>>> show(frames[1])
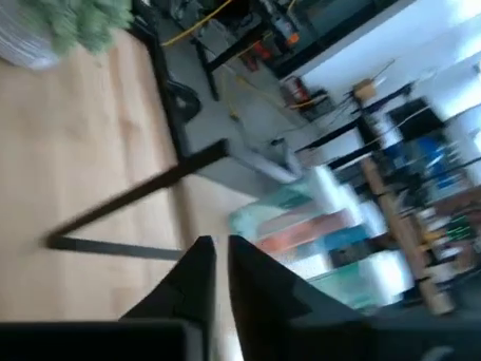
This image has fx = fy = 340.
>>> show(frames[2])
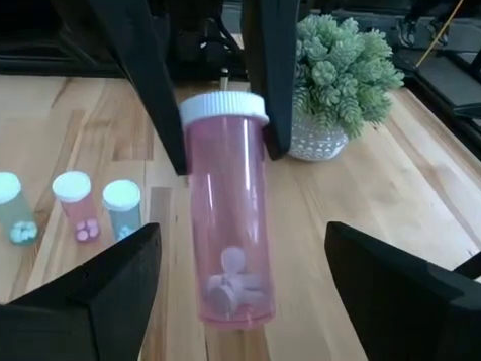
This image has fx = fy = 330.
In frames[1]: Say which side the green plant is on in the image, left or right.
Left.
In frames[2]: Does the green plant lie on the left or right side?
Right.
